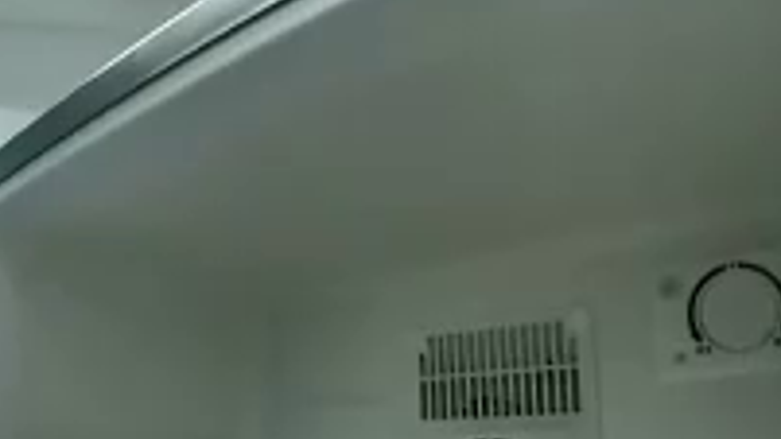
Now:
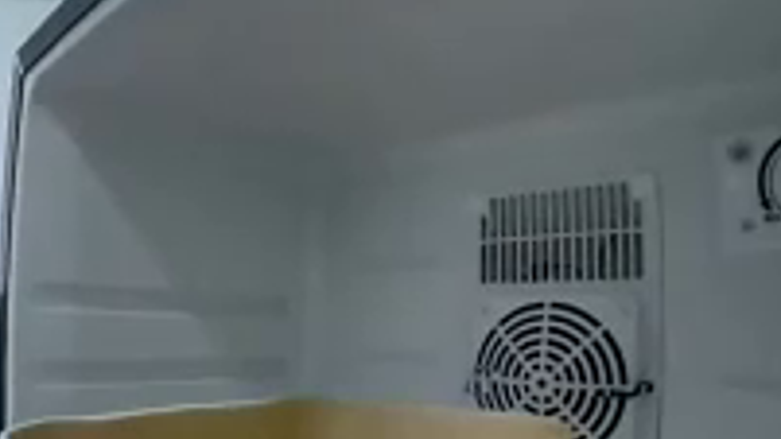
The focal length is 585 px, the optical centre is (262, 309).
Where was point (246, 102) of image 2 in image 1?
[194, 246]
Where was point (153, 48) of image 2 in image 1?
[105, 193]
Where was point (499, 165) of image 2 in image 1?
[437, 306]
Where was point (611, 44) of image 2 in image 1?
[552, 198]
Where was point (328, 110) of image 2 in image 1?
[274, 254]
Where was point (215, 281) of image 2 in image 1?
[156, 419]
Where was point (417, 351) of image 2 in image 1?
out of view
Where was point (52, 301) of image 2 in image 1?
out of view
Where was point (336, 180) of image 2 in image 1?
[275, 314]
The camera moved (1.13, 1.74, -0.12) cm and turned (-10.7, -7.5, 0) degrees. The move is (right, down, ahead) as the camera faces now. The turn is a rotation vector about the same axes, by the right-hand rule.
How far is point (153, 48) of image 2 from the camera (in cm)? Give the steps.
Same point in image 1: (105, 193)
Lens distortion: too large to triangulate
Depth by eye ≈ 23.6 cm
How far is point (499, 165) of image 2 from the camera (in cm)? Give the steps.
Same point in image 1: (437, 306)
Lens distortion: too large to triangulate
Depth by eye ≈ 31.0 cm
